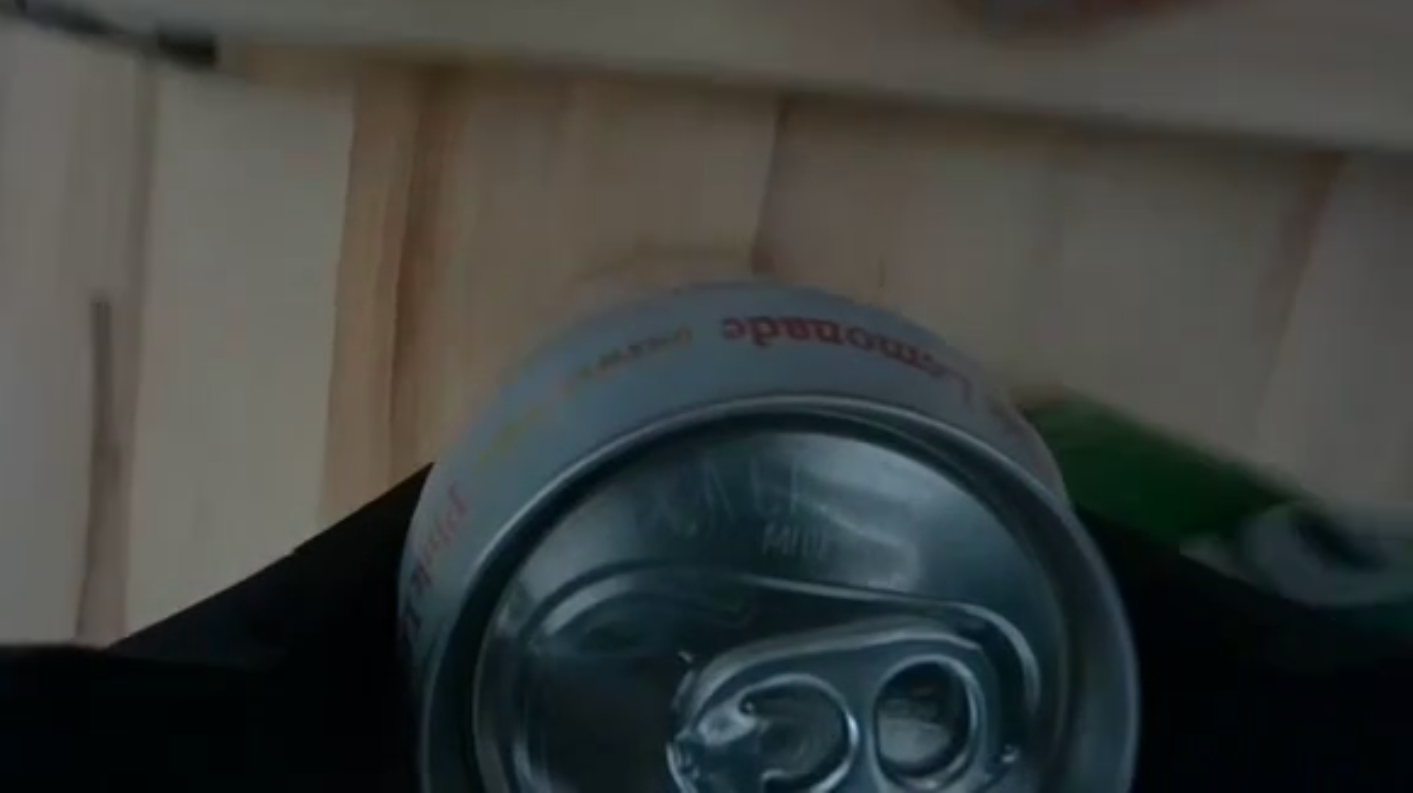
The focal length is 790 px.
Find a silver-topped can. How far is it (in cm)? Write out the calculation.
Pixel: (762, 589)
Endpoints: (409, 537), (1085, 537)
Span in pixels = 1085 - 409 = 676 px
Real span ≈ 6.1 cm
Depth = focal length × real span / span in pixels = 790 × 6.1 / 676 = 7.1 cm
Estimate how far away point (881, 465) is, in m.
0.067
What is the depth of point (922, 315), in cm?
18.9
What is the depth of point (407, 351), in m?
0.183
